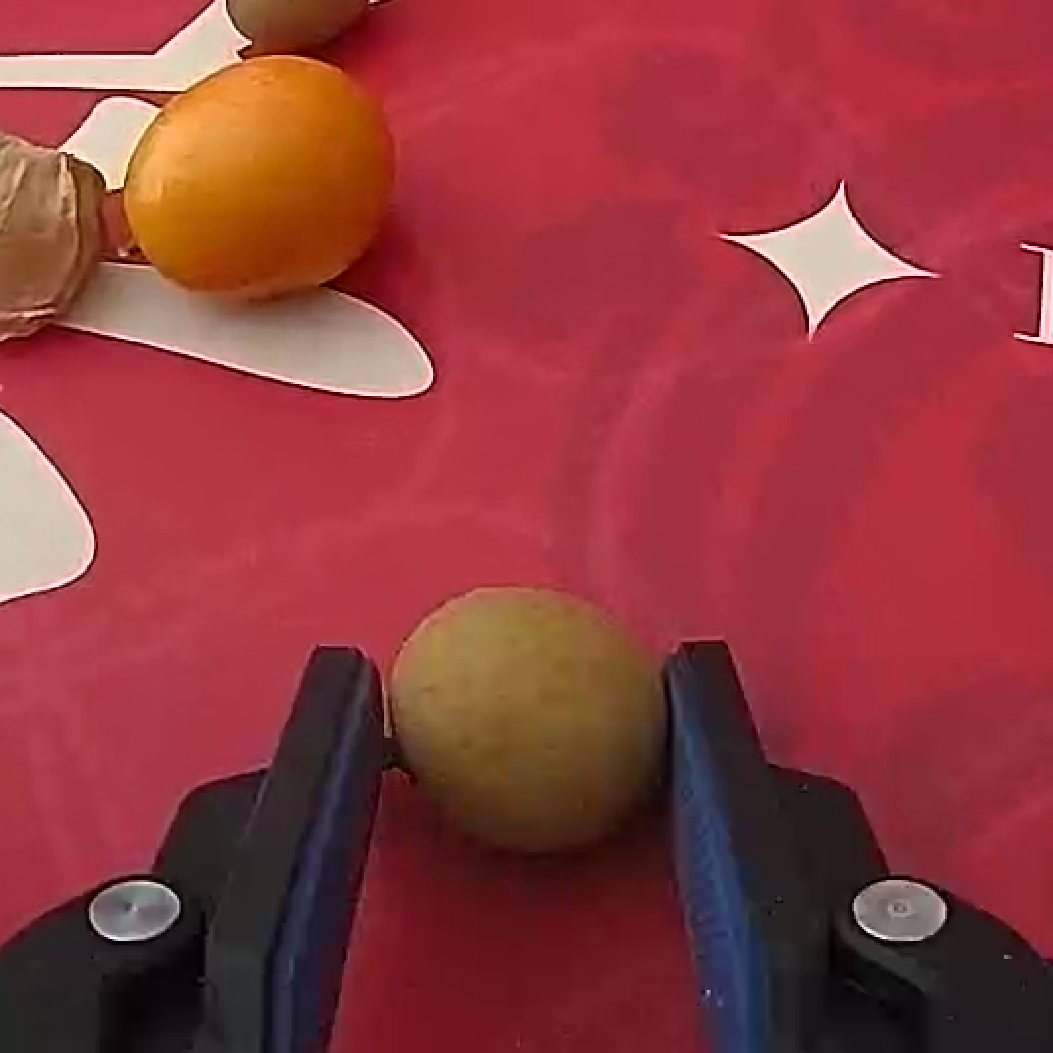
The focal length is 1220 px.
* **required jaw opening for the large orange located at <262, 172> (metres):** 0.036
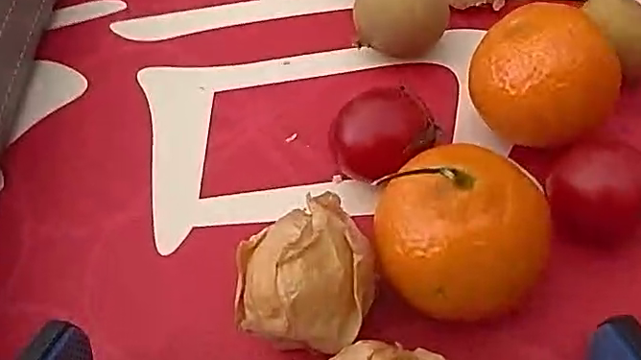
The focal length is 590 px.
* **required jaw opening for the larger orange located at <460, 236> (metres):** 0.034
